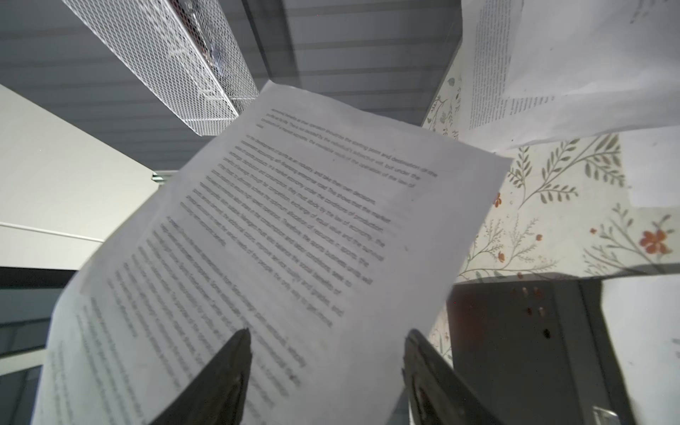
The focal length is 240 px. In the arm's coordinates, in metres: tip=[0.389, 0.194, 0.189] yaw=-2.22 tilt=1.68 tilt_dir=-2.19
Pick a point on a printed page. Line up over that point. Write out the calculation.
Printed page: at (305, 236)
Where the gripper would land: right of the picture
Gap right in the picture: about 0.054 m (measured parallel to the ground, though from here the point appears left of the landing spot)
Gap up in the picture: about -0.009 m
Picture right, in the arm's axes = (cos(yaw), sin(yaw)) = (cos(-2.22), sin(-2.22)) = (-0.605, -0.797)
Picture up, in the arm's axes = (-sin(yaw), cos(yaw)) = (0.797, -0.605)
Move = gap right * picture right + gap up * picture up = 0.054 * (-0.605, -0.797) + (-0.009) * (0.797, -0.605) = (-0.040, -0.038) m
Target = tip + move = (0.389, 0.194) + (-0.040, -0.038) = (0.349, 0.156) m
Distance to move = sqrt((-0.040)^2 + (-0.038)^2) = 0.055 m
Lined up before moving (within 0.02 m)? 0.055 >= 0.02, so no
